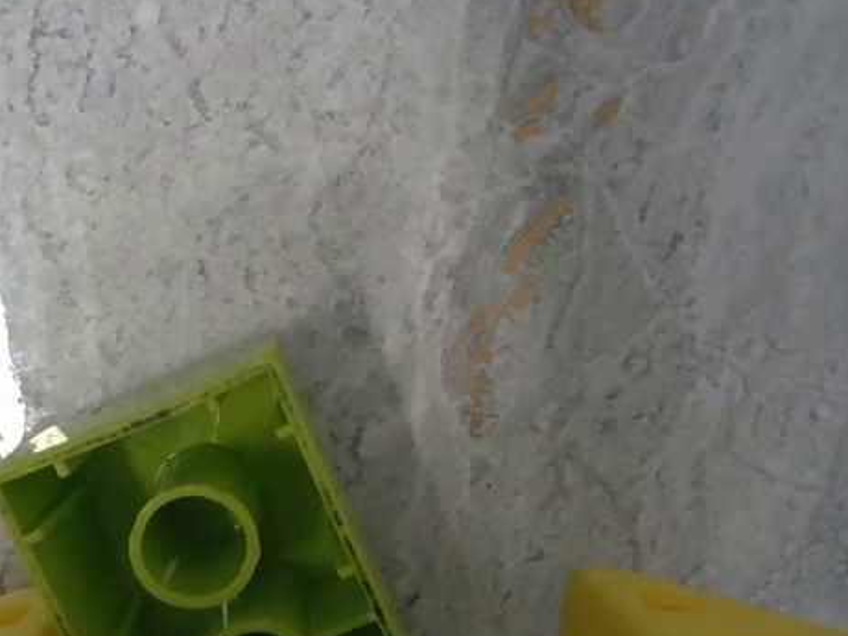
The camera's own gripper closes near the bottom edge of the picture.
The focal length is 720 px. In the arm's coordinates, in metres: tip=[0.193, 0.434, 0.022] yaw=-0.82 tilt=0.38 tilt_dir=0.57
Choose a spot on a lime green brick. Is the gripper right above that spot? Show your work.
Lime green brick: at (181, 526)
Where the gripper would land: (333, 606)
Offset right in the image ≈ -0.018 m
Offset up in the image ≈ 0.014 m
Image right, in the arm's axes = (cos(yaw), sin(yaw)) = (cos(-0.82), sin(-0.82)) = (0.682, -0.731)
Image up, in the arm's axes = (-sin(yaw), cos(yaw)) = (0.731, 0.682)
Move = offset right * image right + offset up * image up = -0.018 * (0.682, -0.731) + 0.014 * (0.731, 0.682) = (-0.002, 0.023) m
New position = tip + move = (0.193, 0.434) + (-0.002, 0.023) = (0.191, 0.457) m
Length of the move = sqrt((-0.002)^2 + 0.023^2) = 0.023 m
Lined up (within 0.02 m)? 0.023 >= 0.02, so no
